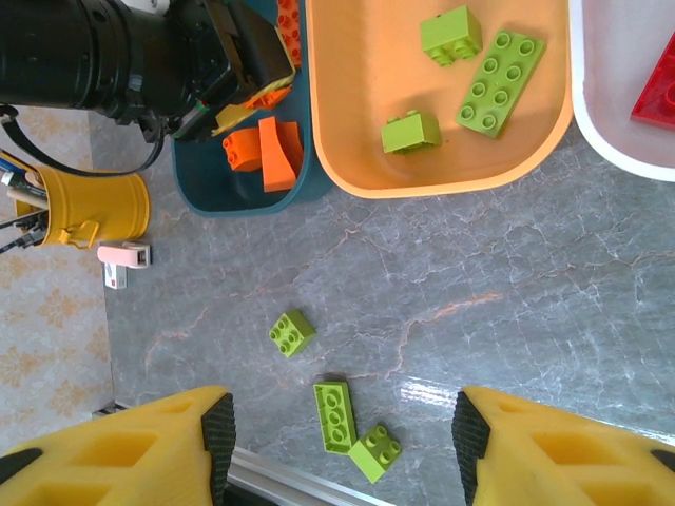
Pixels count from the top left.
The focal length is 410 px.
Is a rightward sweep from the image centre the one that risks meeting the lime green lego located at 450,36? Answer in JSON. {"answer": "yes"}
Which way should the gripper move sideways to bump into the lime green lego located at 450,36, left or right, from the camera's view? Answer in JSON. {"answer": "right"}
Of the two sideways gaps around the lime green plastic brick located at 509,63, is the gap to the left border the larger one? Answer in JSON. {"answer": "yes"}
